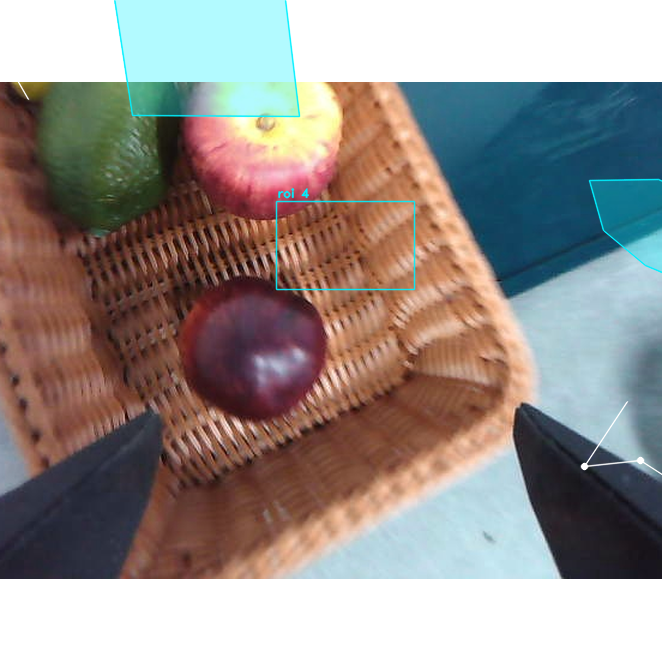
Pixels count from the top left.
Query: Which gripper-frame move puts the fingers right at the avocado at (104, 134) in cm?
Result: left 9.7cm, then up 5.3cm, then forward 12.7cm
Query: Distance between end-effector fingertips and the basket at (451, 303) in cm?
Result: 14.0cm
